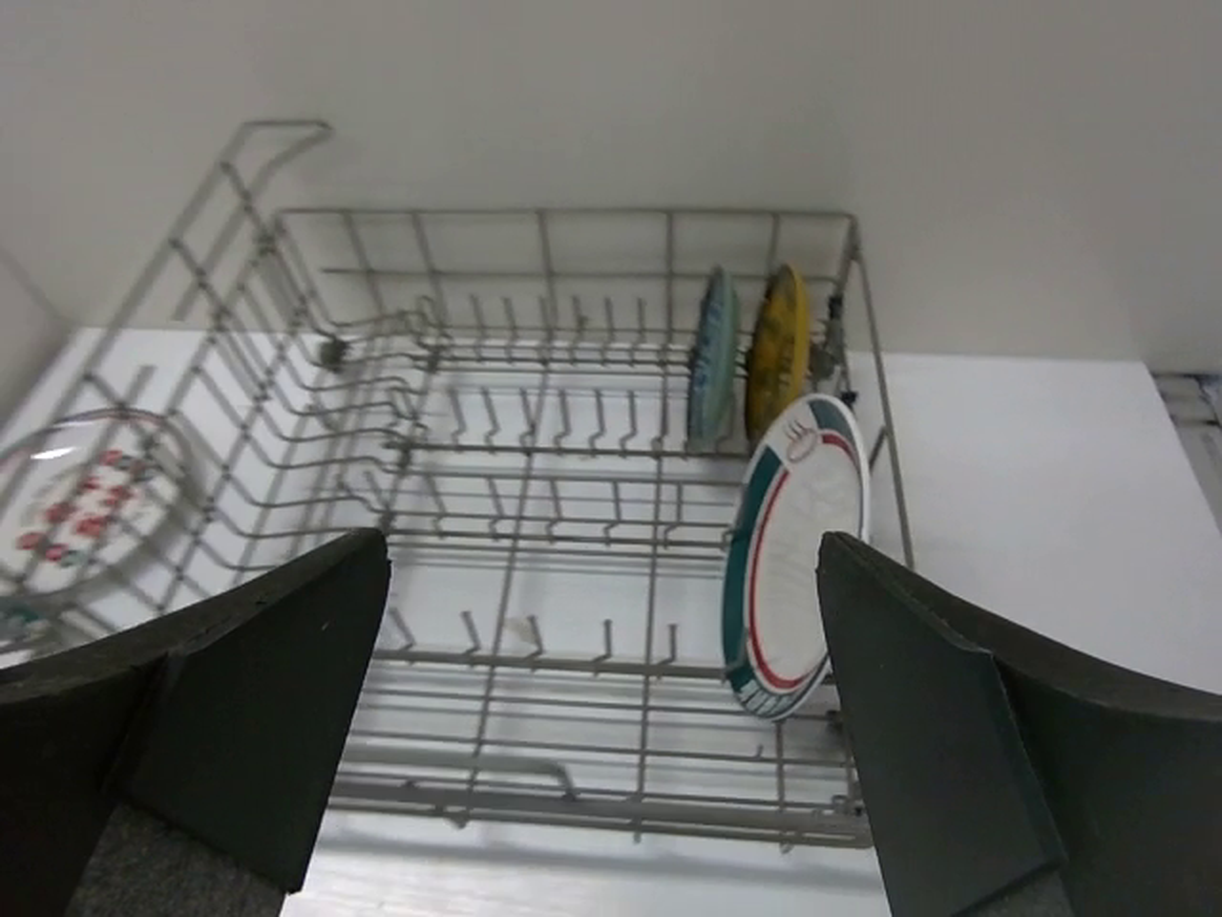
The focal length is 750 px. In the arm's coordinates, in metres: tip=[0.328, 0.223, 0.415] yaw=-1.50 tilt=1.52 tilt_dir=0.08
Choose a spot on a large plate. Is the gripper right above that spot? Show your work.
Large plate: at (808, 476)
Spot straight below the gripper: (669, 873)
Gap right in the picture ≈ 0.100 m
Gap up in the picture ≈ 0.210 m
Picture right, in the arm's axes = (cos(yaw), sin(yaw)) = (cos(-1.50), sin(-1.50)) = (0.071, -0.997)
Picture up, in the arm's axes = (-sin(yaw), cos(yaw)) = (0.997, 0.071)
Move = gap right · picture right + gap up · picture up = 0.100 · (0.071, -0.997) + 0.210 · (0.997, 0.071) = (0.216, -0.085) m
New position = tip + move = (0.328, 0.223) + (0.216, -0.085) = (0.544, 0.138) m
Length of the move = √(0.216² + (-0.085)²) = 0.232 m
Lined up (within 0.02 m)? 0.232 ≥ 0.02, so no
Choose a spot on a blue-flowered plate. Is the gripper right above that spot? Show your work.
Blue-flowered plate: at (711, 383)
Spot straight below the gripper: (669, 873)
Gap right in the picture ≈ 0.042 m
Gap up in the picture ≈ 0.310 m
Picture right, in the arm's axes = (cos(yaw), sin(yaw)) = (cos(-1.50), sin(-1.50)) = (0.071, -0.997)
Picture up, in the arm's axes = (-sin(yaw), cos(yaw)) = (0.997, 0.071)
Move = gap right · picture right + gap up · picture up = 0.042 · (0.071, -0.997) + 0.310 · (0.997, 0.071) = (0.312, -0.020) m
New position = tip + move = (0.328, 0.223) + (0.312, -0.020) = (0.640, 0.203) m
Length of the move = √(0.312² + (-0.020)²) = 0.313 m
Lined up (within 0.02 m)? 0.313 ≥ 0.02, so no
